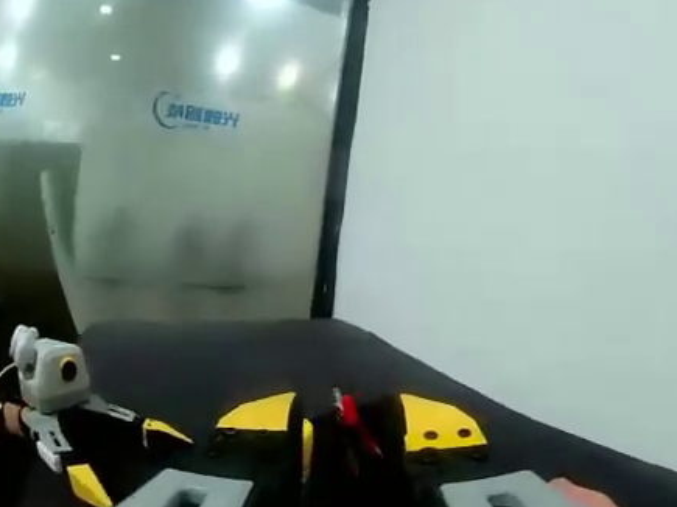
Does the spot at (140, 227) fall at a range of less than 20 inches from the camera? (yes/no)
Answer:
No
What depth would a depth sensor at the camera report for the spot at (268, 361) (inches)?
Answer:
24.0 inches
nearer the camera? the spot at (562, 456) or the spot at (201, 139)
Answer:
The spot at (562, 456)
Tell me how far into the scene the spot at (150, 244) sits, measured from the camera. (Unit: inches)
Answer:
30.0 inches
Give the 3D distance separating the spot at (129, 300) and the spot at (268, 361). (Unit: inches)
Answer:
17.9 inches
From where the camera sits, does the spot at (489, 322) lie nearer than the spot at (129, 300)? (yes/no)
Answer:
Yes
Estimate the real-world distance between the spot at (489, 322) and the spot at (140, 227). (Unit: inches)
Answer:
32.6 inches
